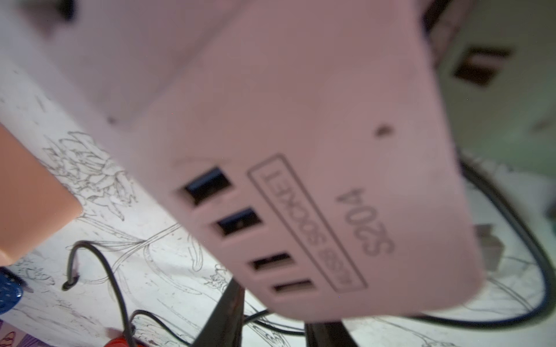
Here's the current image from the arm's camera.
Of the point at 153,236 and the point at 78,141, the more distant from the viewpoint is the point at 153,236.
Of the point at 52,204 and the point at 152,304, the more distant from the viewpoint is the point at 152,304.
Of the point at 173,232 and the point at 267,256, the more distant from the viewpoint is the point at 173,232.
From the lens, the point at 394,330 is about 105 mm away.
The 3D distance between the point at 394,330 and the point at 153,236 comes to 140 mm.
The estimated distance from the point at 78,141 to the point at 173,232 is 55 mm.
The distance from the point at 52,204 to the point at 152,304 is 111 mm.
